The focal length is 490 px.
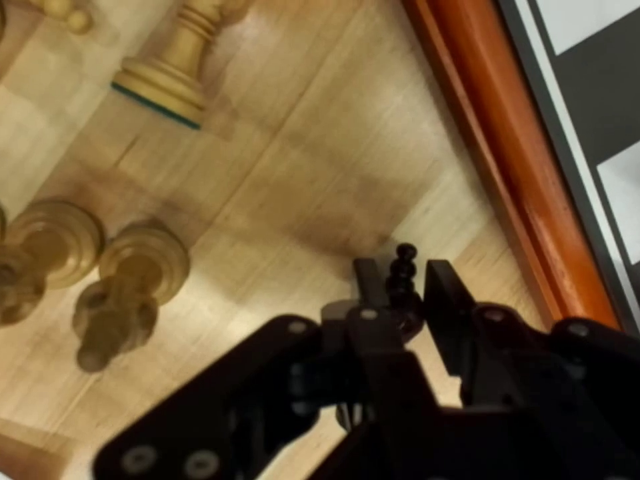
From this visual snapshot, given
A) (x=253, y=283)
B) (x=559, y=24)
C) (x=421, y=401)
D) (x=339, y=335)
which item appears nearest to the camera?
(x=421, y=401)

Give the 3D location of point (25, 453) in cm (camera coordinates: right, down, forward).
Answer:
(-11.0, 8.0, 18.1)

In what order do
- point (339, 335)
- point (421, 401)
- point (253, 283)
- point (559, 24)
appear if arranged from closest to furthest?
1. point (421, 401)
2. point (339, 335)
3. point (559, 24)
4. point (253, 283)

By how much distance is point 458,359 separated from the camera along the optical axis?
0.452 ft

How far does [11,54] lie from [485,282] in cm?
17.7

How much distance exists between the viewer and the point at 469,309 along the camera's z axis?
13.3 cm

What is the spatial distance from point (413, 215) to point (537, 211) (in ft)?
0.136

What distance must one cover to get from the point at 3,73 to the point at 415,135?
132mm

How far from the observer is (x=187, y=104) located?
0.134m

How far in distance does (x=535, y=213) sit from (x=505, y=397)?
3.42 inches

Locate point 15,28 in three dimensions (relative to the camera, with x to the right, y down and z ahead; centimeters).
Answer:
(-9.0, -6.3, 14.5)

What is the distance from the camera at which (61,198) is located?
15.9 cm

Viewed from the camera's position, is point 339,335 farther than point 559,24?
No

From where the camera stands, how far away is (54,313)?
0.555 ft

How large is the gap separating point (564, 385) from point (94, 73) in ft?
0.499

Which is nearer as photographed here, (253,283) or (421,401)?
(421,401)

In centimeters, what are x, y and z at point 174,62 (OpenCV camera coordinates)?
(-4.0, -4.9, 13.6)

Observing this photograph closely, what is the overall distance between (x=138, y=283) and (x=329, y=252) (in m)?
0.068

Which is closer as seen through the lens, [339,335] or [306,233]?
[339,335]

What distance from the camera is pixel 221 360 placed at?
10.6 cm

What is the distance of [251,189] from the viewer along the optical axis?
0.548 ft

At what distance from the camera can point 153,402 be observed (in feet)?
0.601

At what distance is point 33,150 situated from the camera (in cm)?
15.4
